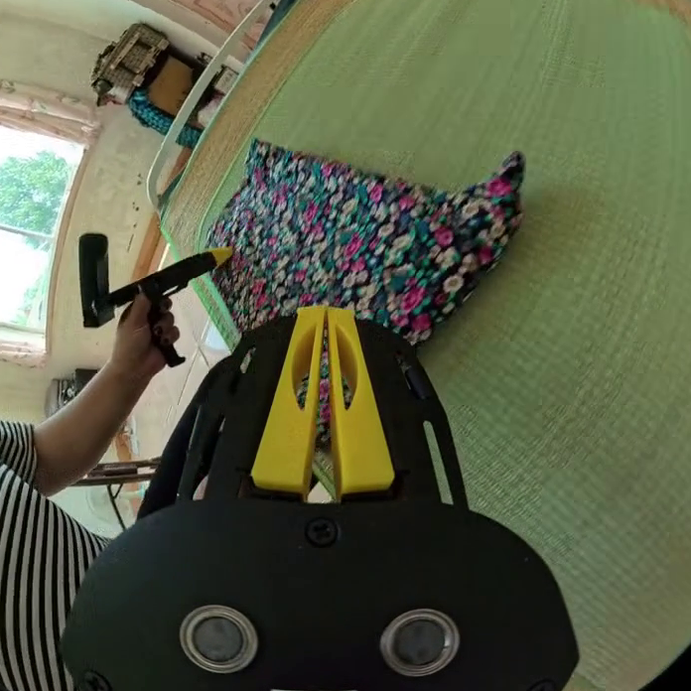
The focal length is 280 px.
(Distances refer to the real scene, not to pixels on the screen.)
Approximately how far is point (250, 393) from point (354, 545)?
5.0cm

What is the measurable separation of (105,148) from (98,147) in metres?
0.07

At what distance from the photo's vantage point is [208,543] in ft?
0.14

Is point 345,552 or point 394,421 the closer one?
point 345,552

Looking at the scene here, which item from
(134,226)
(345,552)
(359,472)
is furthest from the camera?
(134,226)

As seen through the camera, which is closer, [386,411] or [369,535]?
[369,535]

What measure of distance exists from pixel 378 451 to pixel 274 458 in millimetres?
26

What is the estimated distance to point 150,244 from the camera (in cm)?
234.1

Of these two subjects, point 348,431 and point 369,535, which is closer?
point 369,535

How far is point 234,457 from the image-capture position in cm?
6.4

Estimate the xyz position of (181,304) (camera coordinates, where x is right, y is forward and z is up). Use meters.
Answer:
(-1.216, 1.848, 0.288)

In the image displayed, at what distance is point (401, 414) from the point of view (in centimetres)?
7.9

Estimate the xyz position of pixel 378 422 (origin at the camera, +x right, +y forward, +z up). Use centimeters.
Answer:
(0.9, 7.6, -2.1)

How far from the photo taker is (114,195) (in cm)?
176.1

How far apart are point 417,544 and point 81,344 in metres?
3.88

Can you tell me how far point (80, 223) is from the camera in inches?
66.68

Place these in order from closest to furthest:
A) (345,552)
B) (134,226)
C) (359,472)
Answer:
(345,552) → (359,472) → (134,226)

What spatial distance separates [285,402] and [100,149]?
9.487ft

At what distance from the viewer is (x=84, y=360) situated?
254.8 cm

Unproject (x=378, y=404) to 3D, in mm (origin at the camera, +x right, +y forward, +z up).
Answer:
(10, 81, -17)

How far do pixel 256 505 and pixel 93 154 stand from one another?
2.92m

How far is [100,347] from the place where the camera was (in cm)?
263.1

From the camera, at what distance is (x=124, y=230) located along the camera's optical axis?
6.735 ft
